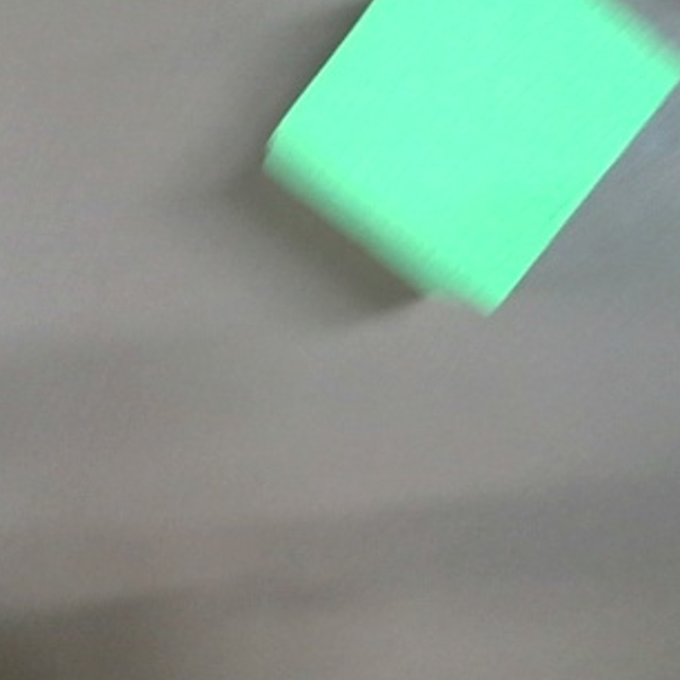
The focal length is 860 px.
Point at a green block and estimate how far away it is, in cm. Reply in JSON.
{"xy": [494, 78], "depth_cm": 17.3}
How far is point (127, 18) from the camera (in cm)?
22.9
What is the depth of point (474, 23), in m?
0.17
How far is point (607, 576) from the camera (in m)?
0.25
